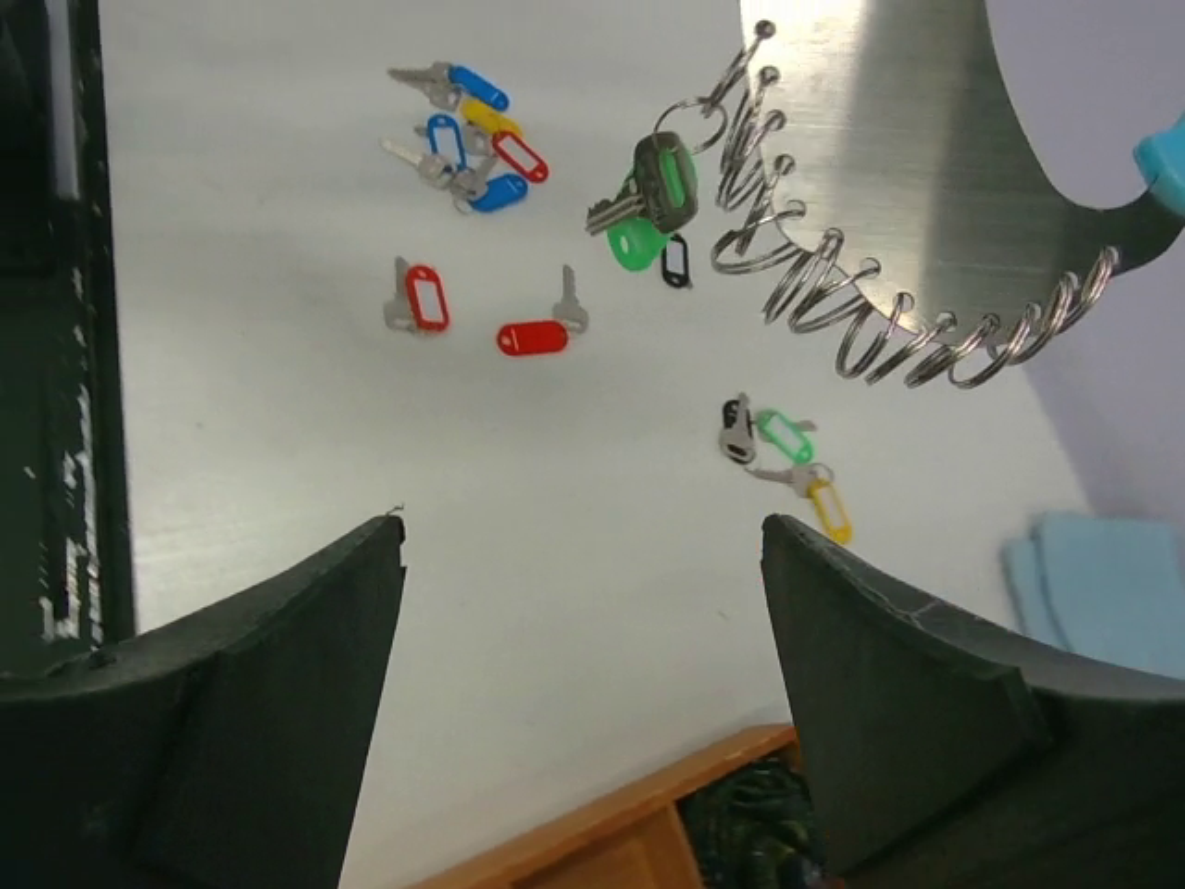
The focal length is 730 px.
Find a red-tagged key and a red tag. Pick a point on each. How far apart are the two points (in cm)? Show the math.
Red-tagged key: at (511, 149), depth ≈ 52.1 cm
Red tag: at (426, 291), depth ≈ 45.0 cm
Gap in the image plane ≈ 12.7 cm
Depth gap = 52.1 − 45.0 = 7.1 cm
Straight-line distance = √(gap in the image plane² + depth gap²) = √(12.7² + 7.1²) = 14.5 cm
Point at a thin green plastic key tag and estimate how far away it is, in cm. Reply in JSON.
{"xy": [784, 434], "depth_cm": 51.3}
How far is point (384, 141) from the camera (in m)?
0.48
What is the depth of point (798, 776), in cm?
35.8
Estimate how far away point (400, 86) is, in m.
0.51
